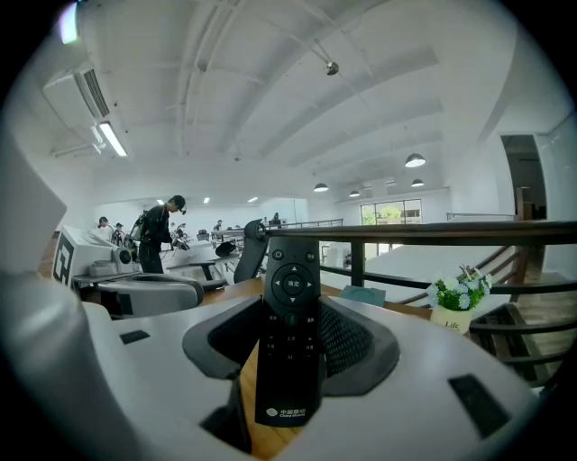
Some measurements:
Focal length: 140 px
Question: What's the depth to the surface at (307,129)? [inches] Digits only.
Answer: 123.2

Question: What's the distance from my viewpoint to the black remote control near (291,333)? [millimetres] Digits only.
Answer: 89

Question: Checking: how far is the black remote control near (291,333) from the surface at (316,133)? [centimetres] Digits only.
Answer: 430.2

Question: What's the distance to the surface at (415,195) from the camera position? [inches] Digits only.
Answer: 163.8

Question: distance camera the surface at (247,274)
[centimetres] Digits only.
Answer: 94.8

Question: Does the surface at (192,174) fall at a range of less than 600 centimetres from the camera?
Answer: Yes.

